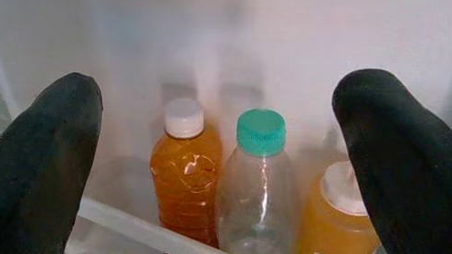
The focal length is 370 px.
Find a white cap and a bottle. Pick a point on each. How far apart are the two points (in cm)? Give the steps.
White cap: at (183, 112), depth ≈ 23.6 cm
Bottle: at (187, 154), depth ≈ 24.9 cm
Gap across the image ≈ 3.0 cm
Depth gap = 24.9 - 23.6 = 1.3 cm
Total distance = √(gap across the image² + depth gap²) = √(3.0² + 1.3²) = 3.3 cm
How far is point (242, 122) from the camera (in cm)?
20.5
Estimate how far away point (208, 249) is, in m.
0.247
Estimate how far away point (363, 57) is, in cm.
19.4
